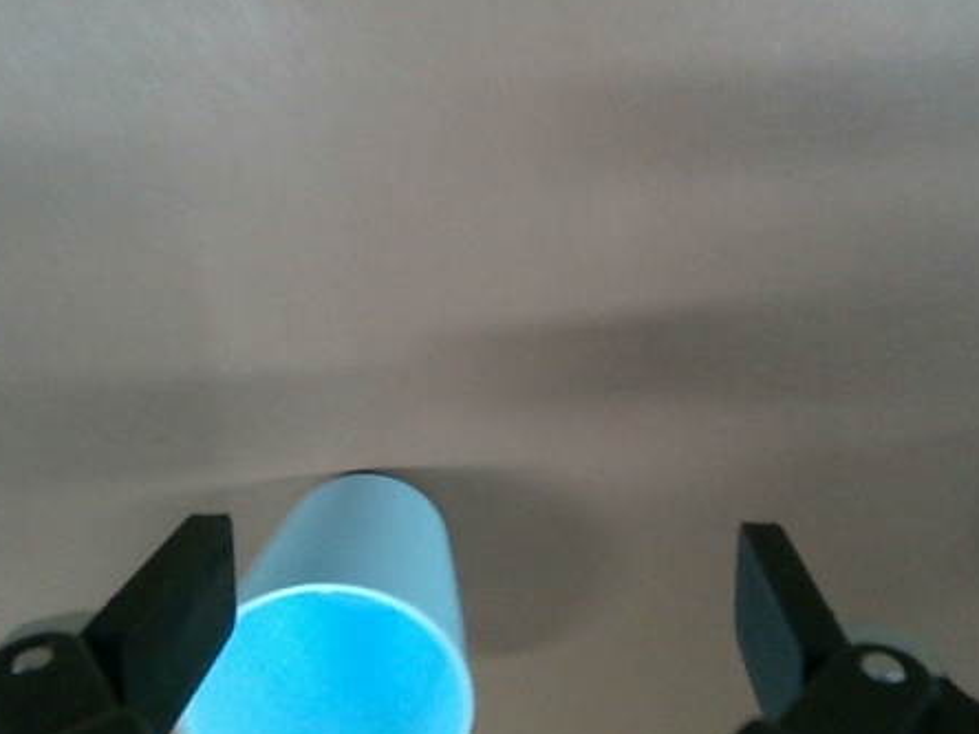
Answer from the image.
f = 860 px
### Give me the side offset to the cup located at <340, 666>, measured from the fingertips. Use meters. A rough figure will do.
left by 0.06 m

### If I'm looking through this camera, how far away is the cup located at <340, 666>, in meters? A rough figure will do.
~0.28 m

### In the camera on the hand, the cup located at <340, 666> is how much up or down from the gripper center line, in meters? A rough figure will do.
down by 0.09 m

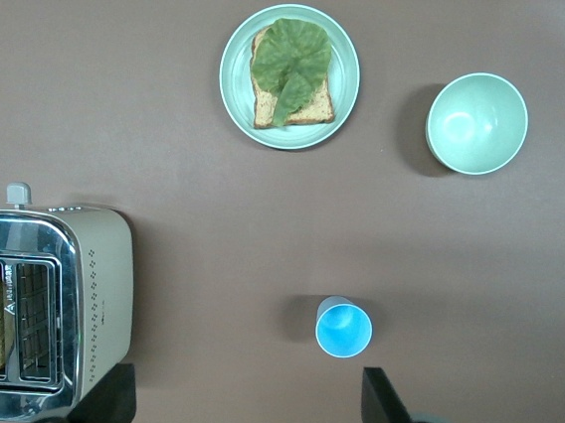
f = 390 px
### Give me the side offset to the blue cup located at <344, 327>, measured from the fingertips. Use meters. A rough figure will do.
right by 0.12 m

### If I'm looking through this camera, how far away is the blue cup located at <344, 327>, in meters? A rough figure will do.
~0.59 m

